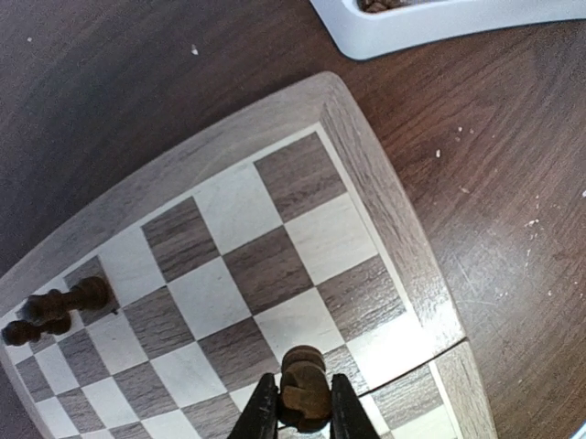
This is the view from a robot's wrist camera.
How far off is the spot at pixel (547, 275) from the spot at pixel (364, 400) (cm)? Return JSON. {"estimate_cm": 13.8}
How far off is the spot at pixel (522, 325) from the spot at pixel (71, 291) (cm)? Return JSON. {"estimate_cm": 24.9}
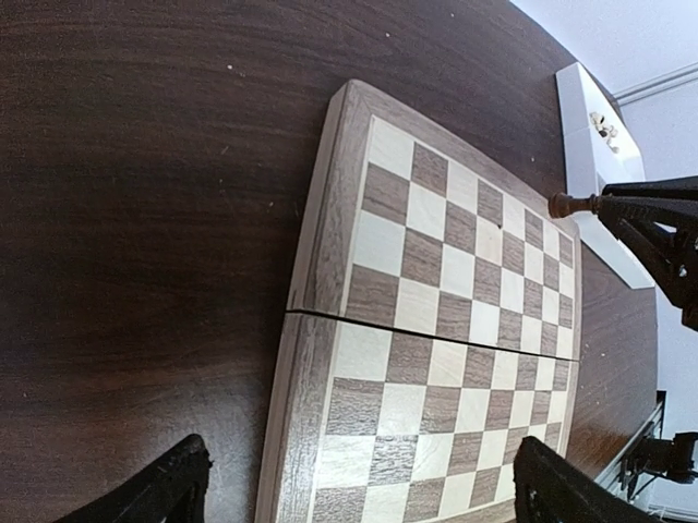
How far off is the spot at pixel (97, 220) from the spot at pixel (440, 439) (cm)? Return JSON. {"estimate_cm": 22.4}
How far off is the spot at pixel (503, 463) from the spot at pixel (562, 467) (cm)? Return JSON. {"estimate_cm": 20.1}
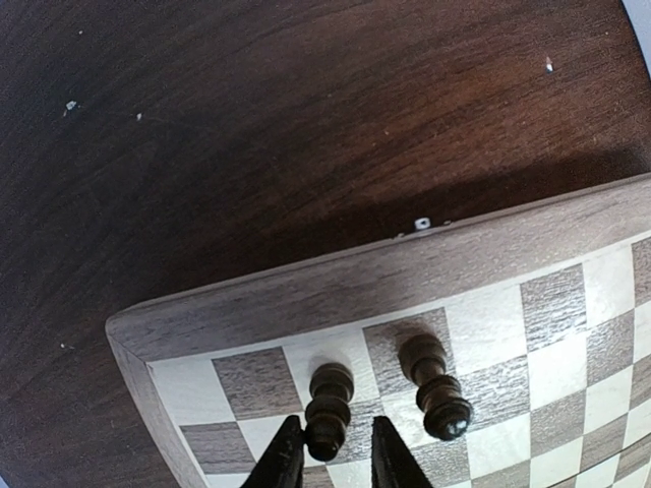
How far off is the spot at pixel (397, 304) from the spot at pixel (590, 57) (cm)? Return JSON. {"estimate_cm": 16.2}
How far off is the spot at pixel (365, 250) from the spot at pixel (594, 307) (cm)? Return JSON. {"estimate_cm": 10.1}
